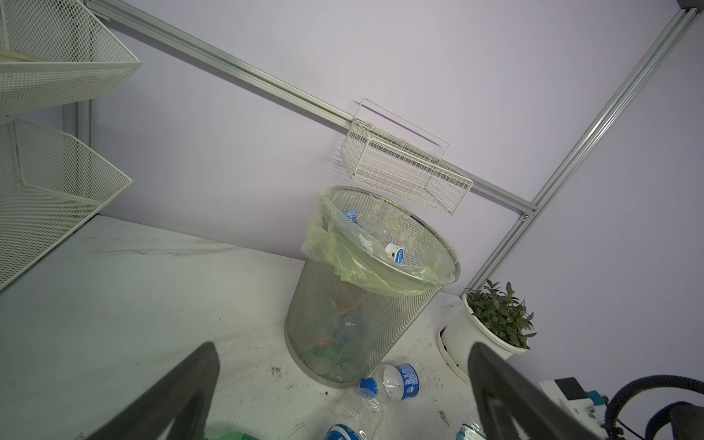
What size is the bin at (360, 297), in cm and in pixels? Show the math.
Physical span ≈ 35.9 cm
Opposite edges: (288, 347), (411, 213)
Span in the image = sqrt((411 - 288)^2 + (347 - 213)^2) = 182 px
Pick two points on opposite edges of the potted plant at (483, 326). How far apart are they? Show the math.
Physical span ≈ 21.9 cm
Opposite edges: (444, 348), (524, 305)
Span in the image = sqrt((524 - 444)^2 + (348 - 305)^2) = 91 px
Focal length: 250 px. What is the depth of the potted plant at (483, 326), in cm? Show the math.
Depth = focal length * physical span / span in the image = 250 * 21.9 / 91 = 60.2 cm
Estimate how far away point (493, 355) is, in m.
0.084
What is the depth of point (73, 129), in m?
0.471
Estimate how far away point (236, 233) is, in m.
0.673
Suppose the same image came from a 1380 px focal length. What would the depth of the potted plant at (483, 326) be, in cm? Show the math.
Depth = focal length * physical span / span in the image = 1380 * 21.9 / 91 = 332.1 cm
